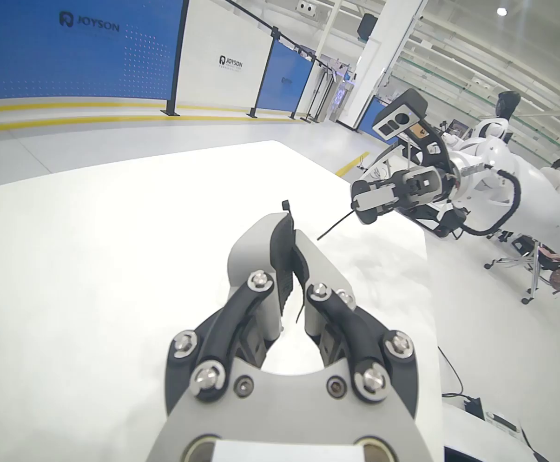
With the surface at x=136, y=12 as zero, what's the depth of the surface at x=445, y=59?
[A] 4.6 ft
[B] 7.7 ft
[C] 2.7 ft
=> B
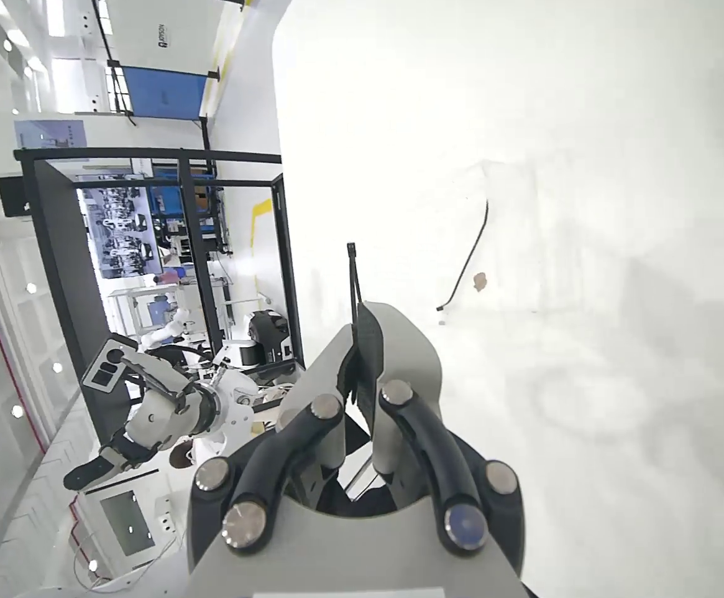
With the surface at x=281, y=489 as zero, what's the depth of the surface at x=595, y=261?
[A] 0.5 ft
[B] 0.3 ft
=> B
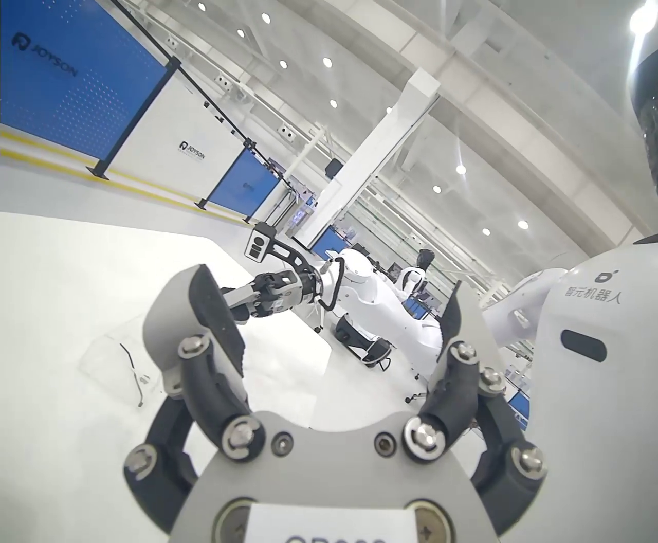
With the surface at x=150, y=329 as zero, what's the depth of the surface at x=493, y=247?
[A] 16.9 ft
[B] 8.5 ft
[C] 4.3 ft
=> A
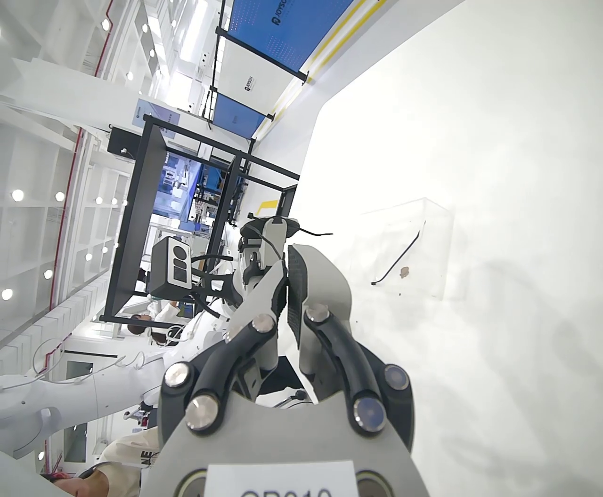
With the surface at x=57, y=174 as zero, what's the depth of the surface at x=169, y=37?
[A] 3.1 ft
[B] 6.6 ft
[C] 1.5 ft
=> C
